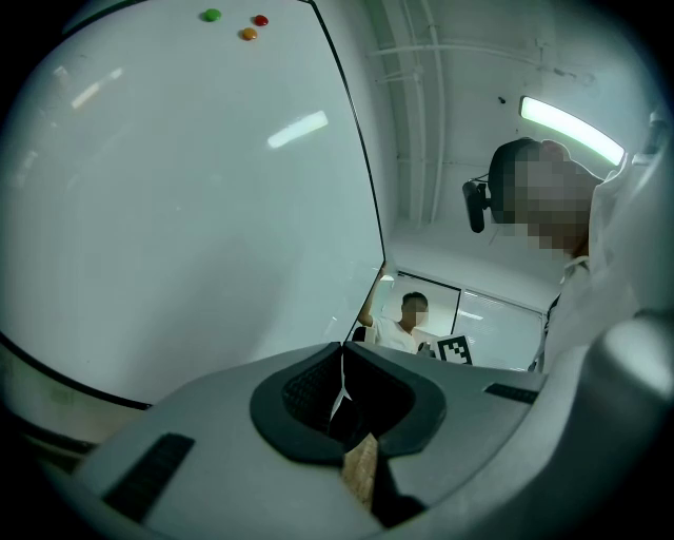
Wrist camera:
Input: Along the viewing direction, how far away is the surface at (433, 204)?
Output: roughly 2187 millimetres
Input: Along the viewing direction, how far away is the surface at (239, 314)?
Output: roughly 276 millimetres
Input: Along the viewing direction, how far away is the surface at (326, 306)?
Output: roughly 546 millimetres
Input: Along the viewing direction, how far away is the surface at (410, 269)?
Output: roughly 2143 millimetres
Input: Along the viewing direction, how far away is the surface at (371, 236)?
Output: roughly 737 millimetres
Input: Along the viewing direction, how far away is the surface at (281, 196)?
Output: roughly 299 millimetres
